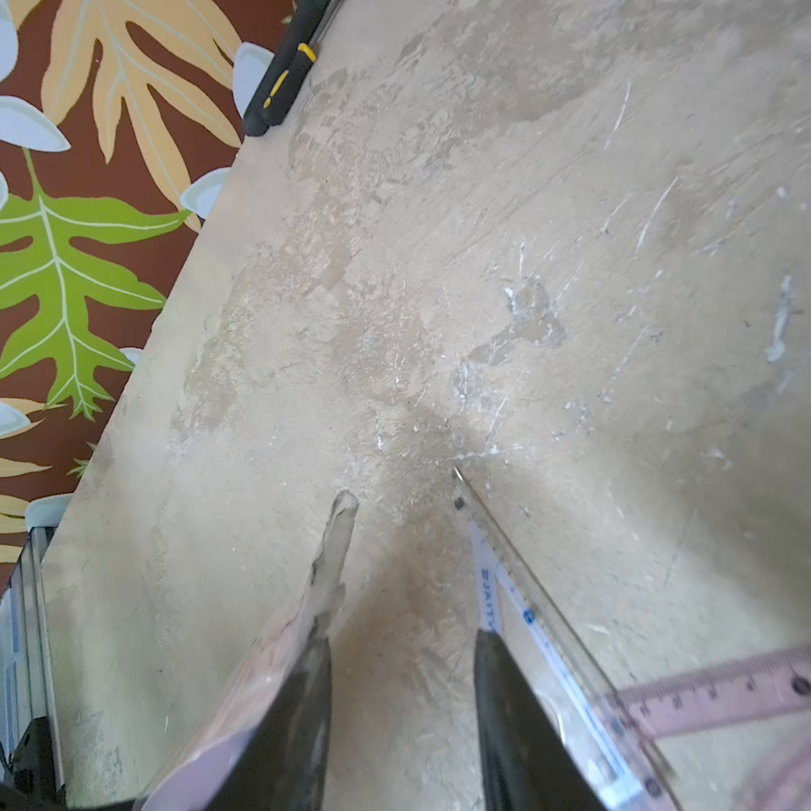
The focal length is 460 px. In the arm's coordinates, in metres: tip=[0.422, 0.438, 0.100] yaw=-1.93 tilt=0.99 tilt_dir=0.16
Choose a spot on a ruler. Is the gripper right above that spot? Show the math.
Ruler: at (532, 617)
Spot straight below the gripper: (550, 631)
Offset right in the image ~ -0.006 m
Offset up in the image ~ 0.004 m
Image right, in the arm's axes = (cos(yaw), sin(yaw)) = (cos(-1.93), sin(-1.93)) = (-0.352, -0.936)
Image up, in the arm's axes = (-sin(yaw), cos(yaw)) = (0.936, -0.352)
Move = offset right * image right + offset up * image up = -0.006 * (-0.352, -0.936) + 0.004 * (0.936, -0.352) = (0.006, 0.004) m
New position = tip + move = (0.422, 0.438) + (0.006, 0.004) = (0.428, 0.442) m
Length of the move = sqrt(0.006**2 + 0.004**2) = 0.007 m
Lined up (within 0.02 m)? 0.007 < 0.02, so yes
